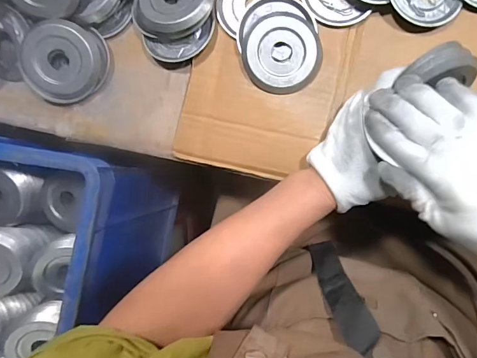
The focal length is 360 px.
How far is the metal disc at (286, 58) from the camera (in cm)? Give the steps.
Endpoints: (282, 12), (282, 95)
Real size ≈ 8.9 cm
Size in the image = 95 - 12 = 83 px
Depth = focal length · real size / size in the image = 360 · 8.9 / 83 = 38.6 cm
